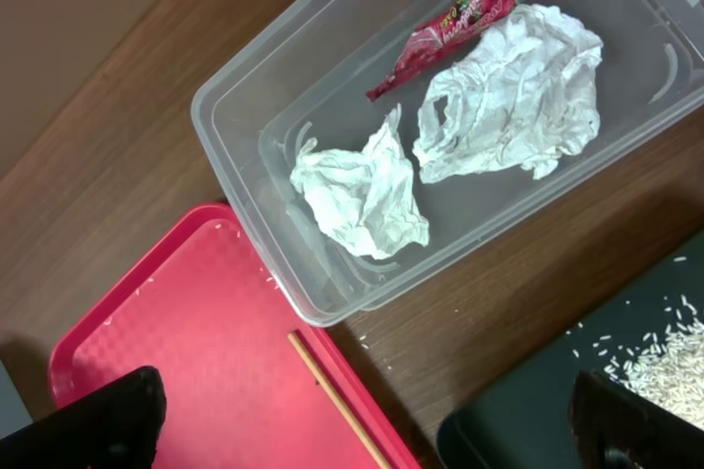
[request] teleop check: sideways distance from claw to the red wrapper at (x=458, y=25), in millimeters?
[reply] 66 to the right
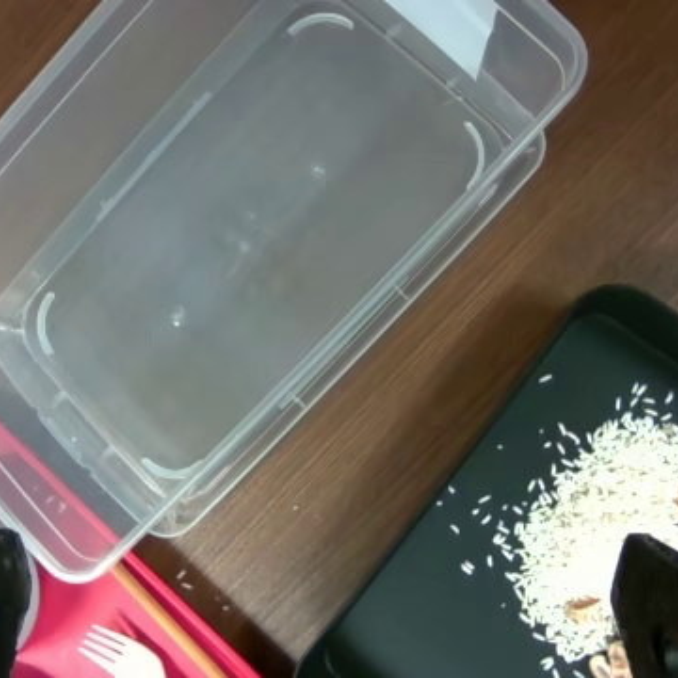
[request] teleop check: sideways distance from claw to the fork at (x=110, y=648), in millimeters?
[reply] 126 to the left
